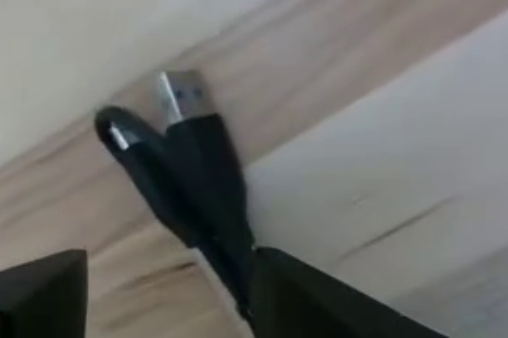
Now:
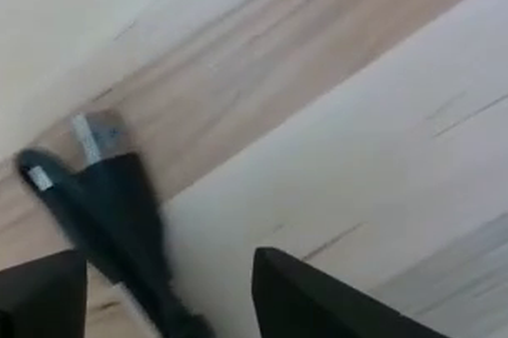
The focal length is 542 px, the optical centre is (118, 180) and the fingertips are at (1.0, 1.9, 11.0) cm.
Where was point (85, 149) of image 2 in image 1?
[167, 107]
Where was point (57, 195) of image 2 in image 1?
[135, 155]
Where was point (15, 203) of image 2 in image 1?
[93, 160]
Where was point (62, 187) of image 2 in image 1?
[140, 147]
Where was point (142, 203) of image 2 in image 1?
[224, 165]
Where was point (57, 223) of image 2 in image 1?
[134, 184]
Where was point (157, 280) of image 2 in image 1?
[236, 245]
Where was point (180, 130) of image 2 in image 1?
[265, 93]
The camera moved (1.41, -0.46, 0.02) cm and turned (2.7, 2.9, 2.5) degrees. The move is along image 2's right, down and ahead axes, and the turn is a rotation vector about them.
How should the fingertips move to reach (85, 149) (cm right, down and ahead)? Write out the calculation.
Match in image 1: (167, 107)
Lens distortion: small
Corrected for the turn = (167, 107) rotated by (-2.7, -2.9, -2.5) degrees = (137, 132)
Parallax in x = 137 - 85 = 52 px
Pixels from centre = 137 - 118 = 19 px
Depth = (focal length * move right - pixels from centre * move ahead) / parallax = (542 * 1.41 - 19 * 0.02) / 52 = (764.22 - 0.38) / 52 = 763.84 / 52 = 14.7 cm
Right of the camera = (x - centre x) * depth / focal length = (85 - 118) * 14.7 / 542 = -0.9 cm
Down from the camera = (y - centre y) * depth / focal length = (149 - 180) * 14.7 / 542 = -0.8 cm
From the fingertips = (right, down, depth) - fingertips = (-0.9, -0.8, 14.7) - (1.0, 1.9, 11.0) = (-1.9, -2.7, 3.7) cm
Would closing now pinch that exact spot? no
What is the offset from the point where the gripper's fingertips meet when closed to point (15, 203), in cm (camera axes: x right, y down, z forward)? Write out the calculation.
Match in image 1: (93, 160)
Lens distortion: small
Corrected for the turn = (93, 160) rotated by (-2.7, -2.9, -2.5) degrees = (65, 187)
Parallax in x = 65 - 15 = 50 px
Pixels from centre = 65 - 118 = -53 px
Depth = (focal length * move right - pixels from centre * move ahead) / parallax = (542 * 1.41 - (-53) * 0.02) / 50 = (764.22 - (-1.06)) / 50 = 765.28 / 50 = 15.3 cm
Right of the camera = (x - centre x) * depth / focal length = (15 - 118) * 15.3 / 542 = -2.9 cm
Down from the camera = (y - centre y) * depth / focal length = (203 - 180) * 15.3 / 542 = 0.6 cm
From the fingertips = (right, down, depth) - fingertips = (-2.9, 0.6, 15.3) - (1.0, 1.9, 11.0) = (-3.9, -1.3, 4.3) cm
Would closing now pinch that exact spot? no
